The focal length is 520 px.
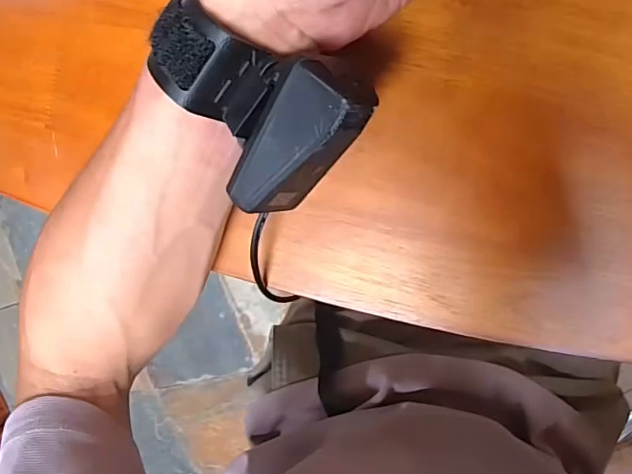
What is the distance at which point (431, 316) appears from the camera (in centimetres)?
25.0

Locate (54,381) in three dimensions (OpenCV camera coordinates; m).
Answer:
(-0.134, 0.078, 0.238)

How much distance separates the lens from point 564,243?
226 mm

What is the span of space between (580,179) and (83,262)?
227 mm

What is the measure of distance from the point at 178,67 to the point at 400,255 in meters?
0.132

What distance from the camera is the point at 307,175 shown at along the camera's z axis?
0.199 meters

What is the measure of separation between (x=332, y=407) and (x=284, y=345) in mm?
86

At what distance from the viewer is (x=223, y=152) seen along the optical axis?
8.44 inches

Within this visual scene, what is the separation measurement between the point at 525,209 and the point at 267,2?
146 mm

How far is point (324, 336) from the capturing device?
1.548ft

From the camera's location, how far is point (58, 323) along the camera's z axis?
22.6cm

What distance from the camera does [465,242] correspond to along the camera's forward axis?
9.34 inches

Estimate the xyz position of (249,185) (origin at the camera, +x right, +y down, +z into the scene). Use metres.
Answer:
(-0.026, -0.020, 0.202)

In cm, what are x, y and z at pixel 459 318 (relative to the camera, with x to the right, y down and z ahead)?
(6.9, 4.1, 24.7)

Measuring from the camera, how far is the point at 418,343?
1.355 ft

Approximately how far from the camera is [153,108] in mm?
196
